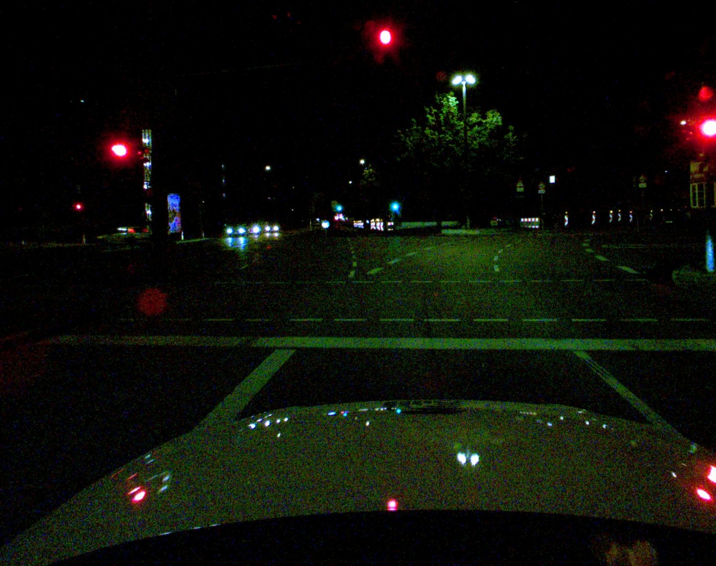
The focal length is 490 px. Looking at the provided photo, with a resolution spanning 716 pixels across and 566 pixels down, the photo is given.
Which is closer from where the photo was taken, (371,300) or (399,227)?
(371,300)

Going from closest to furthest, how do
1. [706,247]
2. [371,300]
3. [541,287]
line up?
[371,300] < [541,287] < [706,247]

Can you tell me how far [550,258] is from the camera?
1529cm

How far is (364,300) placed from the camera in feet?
30.4

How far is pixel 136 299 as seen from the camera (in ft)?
33.9

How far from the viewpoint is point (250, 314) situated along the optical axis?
328 inches

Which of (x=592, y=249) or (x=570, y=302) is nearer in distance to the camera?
(x=570, y=302)

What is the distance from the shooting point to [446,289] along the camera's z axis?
10.1 metres

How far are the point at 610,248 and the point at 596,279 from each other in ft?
28.0

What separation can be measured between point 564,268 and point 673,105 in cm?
488

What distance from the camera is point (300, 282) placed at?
12.1 meters

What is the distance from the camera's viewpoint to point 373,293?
32.5 feet

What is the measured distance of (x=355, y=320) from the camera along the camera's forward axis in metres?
7.45

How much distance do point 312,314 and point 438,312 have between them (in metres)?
2.01

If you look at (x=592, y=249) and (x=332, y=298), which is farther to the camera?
(x=592, y=249)

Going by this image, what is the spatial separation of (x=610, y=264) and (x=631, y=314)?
276 inches

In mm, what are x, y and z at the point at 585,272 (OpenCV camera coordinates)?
(5737, -234, 11838)

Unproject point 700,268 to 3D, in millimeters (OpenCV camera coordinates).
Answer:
(8034, -270, 10681)

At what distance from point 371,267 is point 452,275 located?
3.55 metres

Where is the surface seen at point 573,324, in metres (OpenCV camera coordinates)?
(2.94, 0.58, 6.49)

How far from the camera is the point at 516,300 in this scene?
848cm

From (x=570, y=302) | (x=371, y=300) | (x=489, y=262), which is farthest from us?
(x=489, y=262)

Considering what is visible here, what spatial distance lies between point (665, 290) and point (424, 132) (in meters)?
32.2
